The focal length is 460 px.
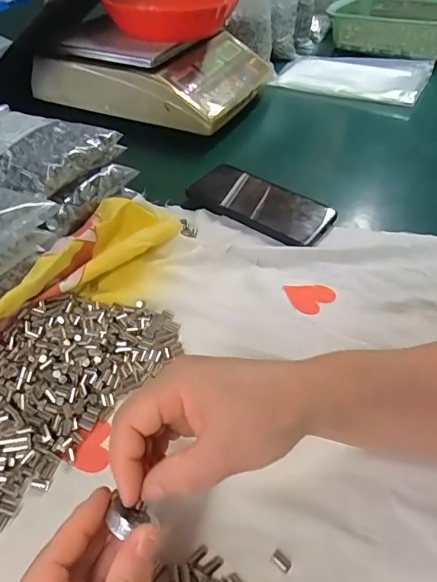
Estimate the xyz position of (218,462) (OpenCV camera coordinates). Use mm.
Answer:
(-1, 83, 231)

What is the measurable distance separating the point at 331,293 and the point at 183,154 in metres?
0.391

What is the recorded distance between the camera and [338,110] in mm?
799

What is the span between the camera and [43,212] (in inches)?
15.05

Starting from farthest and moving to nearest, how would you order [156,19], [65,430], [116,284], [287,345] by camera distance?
[156,19] → [116,284] → [287,345] → [65,430]

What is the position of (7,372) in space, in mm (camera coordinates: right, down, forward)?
(-165, 64, 354)

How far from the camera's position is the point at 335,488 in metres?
0.311

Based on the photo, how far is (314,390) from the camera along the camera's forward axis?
0.827ft

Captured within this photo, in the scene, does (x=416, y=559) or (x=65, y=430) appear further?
(x=65, y=430)

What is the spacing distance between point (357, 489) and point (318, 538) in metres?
0.042

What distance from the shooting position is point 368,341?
398 mm

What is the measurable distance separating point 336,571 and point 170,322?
0.213 metres

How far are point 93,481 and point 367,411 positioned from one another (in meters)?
0.178

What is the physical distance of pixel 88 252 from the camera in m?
0.429

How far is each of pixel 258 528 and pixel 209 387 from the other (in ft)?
0.355

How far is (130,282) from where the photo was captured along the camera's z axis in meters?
0.442

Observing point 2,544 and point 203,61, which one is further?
point 203,61

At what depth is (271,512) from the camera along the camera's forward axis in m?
0.298

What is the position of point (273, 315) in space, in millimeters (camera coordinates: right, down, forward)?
(49, 22, 424)

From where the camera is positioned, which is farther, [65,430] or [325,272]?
[325,272]

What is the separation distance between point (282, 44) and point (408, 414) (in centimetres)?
86.6

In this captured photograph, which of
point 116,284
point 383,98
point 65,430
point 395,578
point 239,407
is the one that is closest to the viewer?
point 239,407

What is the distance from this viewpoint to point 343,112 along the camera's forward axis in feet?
2.608
